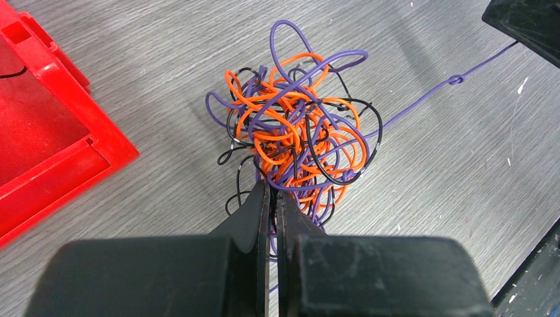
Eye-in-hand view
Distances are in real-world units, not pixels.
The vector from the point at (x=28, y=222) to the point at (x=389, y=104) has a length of 26.6cm.
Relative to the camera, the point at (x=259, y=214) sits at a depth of 10.1cm.
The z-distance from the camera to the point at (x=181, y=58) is 20.2cm.
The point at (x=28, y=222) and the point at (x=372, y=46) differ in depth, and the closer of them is the point at (x=28, y=222).
